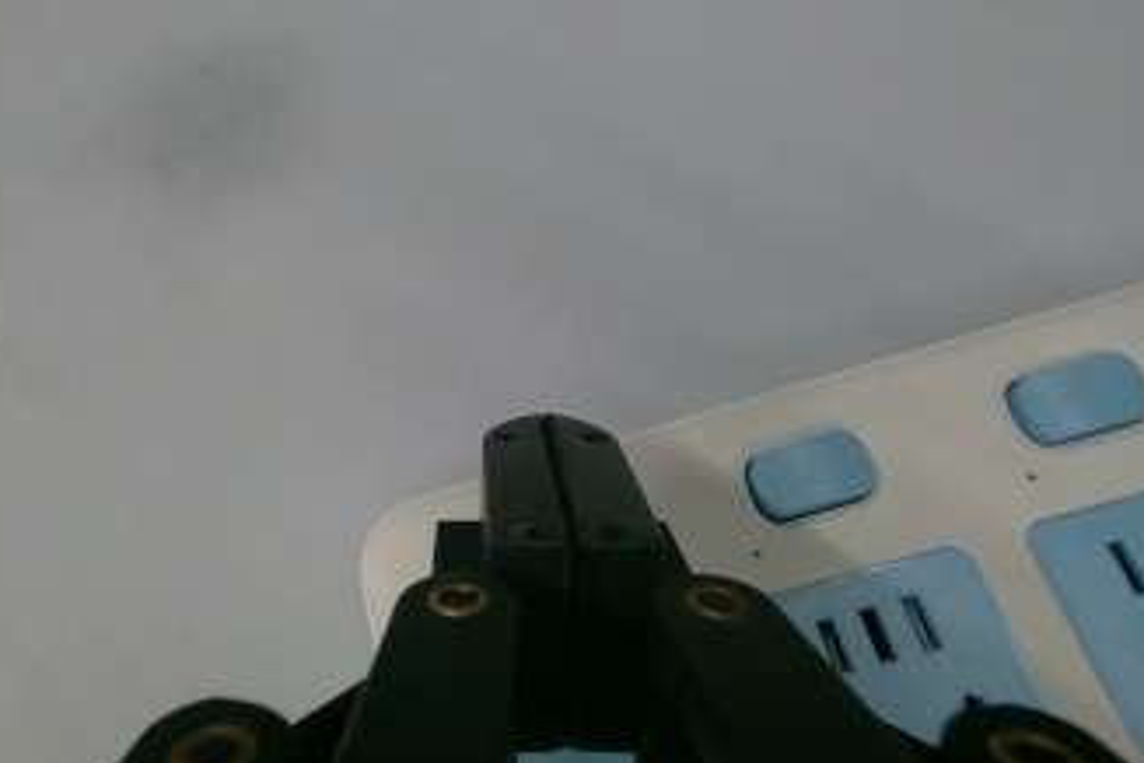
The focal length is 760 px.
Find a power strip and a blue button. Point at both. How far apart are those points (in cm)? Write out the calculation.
Power strip: pixel (953, 495), depth ≈ 11.4 cm
Blue button: pixel (1086, 397), depth ≈ 11.6 cm
Offset in the image plane ≈ 2.6 cm
Depth offset = 11.6 - 11.4 = 0.2 cm
Distance = √(offset in the image plane² + depth offset²) = √(2.6² + 0.2²) = 2.6 cm
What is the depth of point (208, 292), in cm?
18.6
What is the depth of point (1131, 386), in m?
0.115
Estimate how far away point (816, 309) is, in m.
0.155
